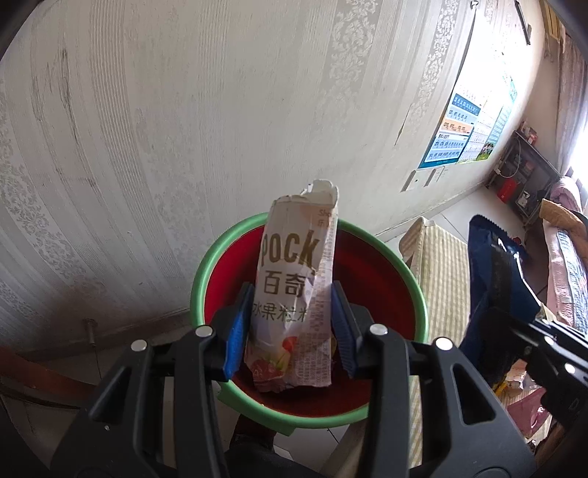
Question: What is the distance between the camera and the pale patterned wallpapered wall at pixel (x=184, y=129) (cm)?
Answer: The camera is 23.9 centimetres from the pale patterned wallpapered wall at pixel (x=184, y=129).

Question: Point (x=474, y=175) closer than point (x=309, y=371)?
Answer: No

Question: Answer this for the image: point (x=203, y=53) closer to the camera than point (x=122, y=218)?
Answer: Yes

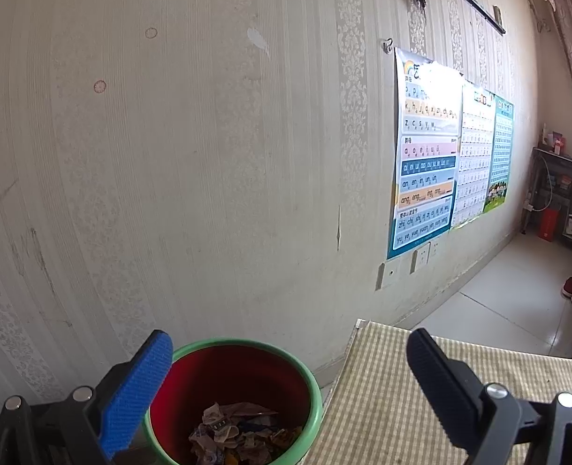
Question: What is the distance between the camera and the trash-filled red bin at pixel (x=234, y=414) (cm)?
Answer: The camera is 45.1 centimetres from the trash-filled red bin at pixel (x=234, y=414).

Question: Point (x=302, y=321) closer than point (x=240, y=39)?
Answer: No

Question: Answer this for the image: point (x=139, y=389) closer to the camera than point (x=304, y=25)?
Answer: Yes

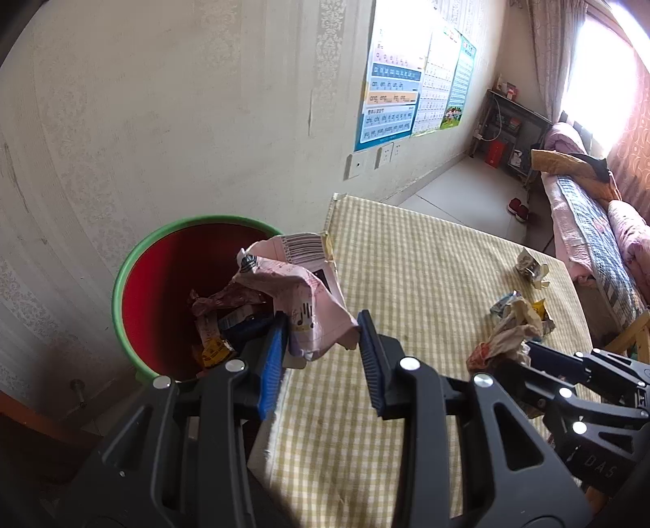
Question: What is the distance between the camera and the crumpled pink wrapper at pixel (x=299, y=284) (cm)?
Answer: The camera is 11.2 centimetres from the crumpled pink wrapper at pixel (x=299, y=284).

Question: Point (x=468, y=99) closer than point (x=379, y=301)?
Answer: No

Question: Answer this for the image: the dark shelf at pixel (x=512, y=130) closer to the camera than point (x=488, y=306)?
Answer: No

